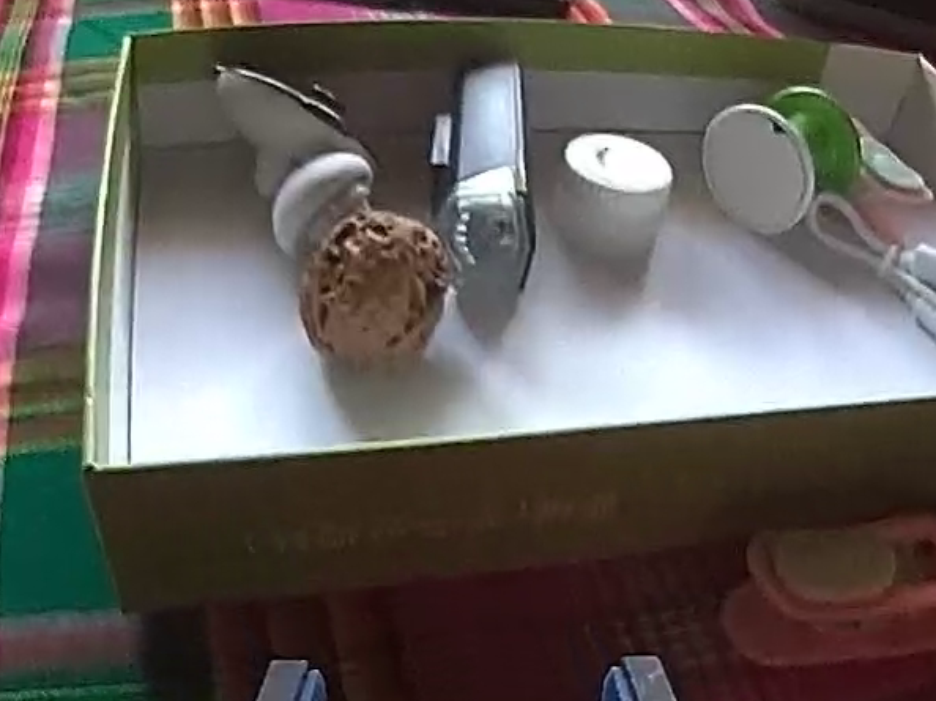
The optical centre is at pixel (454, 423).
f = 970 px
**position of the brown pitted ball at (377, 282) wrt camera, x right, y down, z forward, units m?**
[-0.015, -0.028, 0.174]

